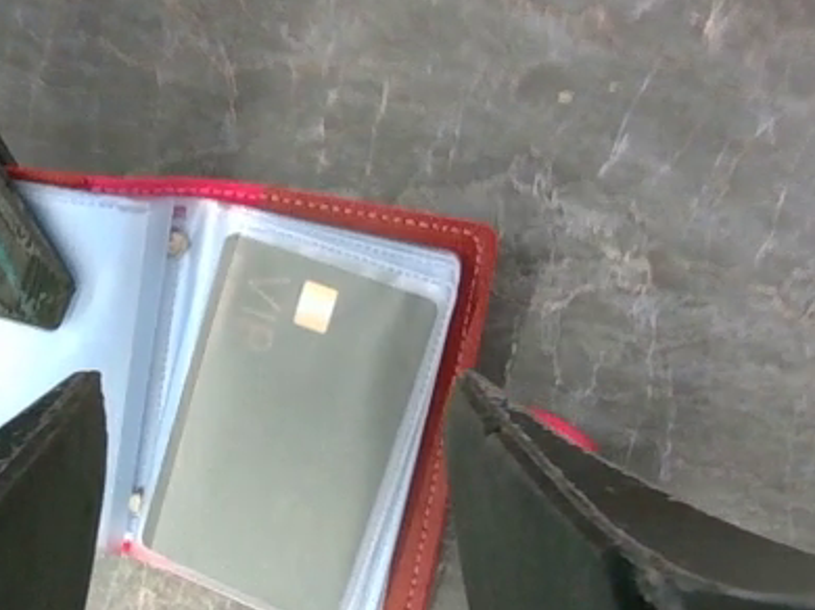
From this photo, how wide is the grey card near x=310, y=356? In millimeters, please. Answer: Around 51 millimeters across.
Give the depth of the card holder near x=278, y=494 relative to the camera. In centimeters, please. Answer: Somewhere near 21.5 centimeters.
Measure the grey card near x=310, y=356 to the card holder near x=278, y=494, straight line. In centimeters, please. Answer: Straight line: 3.4 centimeters.
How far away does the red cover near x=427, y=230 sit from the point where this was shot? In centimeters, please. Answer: Estimated at 21.5 centimeters.
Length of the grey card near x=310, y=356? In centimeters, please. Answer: I'd put the grey card near x=310, y=356 at 8.3 centimeters.
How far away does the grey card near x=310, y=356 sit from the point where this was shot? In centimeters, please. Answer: Approximately 21.0 centimeters.
